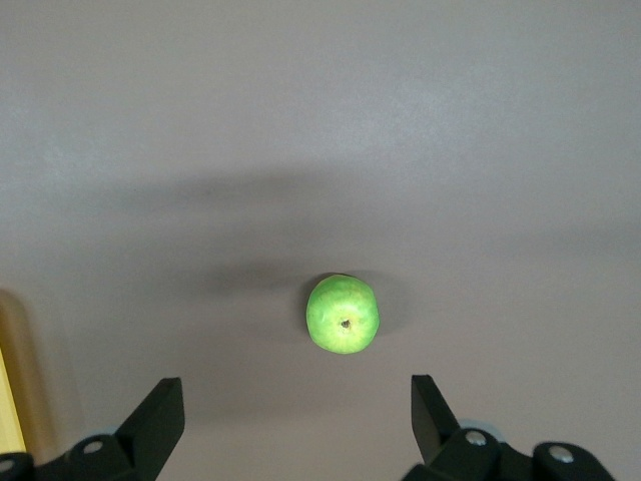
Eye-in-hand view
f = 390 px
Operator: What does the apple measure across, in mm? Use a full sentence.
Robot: The breadth of the apple is about 71 millimetres.
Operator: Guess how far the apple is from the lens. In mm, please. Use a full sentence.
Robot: In camera coordinates, the apple has a depth of 379 millimetres.
